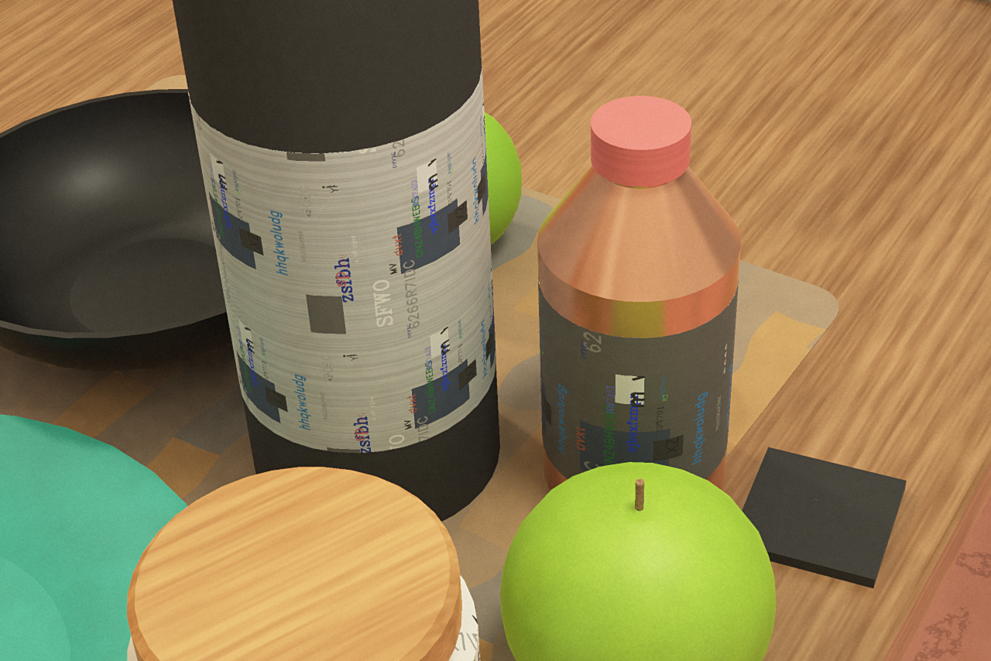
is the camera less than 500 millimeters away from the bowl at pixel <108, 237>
No
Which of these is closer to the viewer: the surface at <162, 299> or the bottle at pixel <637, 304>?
The bottle at pixel <637, 304> is the nearer one.
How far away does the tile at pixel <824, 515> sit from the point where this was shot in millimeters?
Approximately 565 millimeters.
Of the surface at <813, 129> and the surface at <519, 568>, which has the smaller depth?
The surface at <519, 568> is nearer the lens.
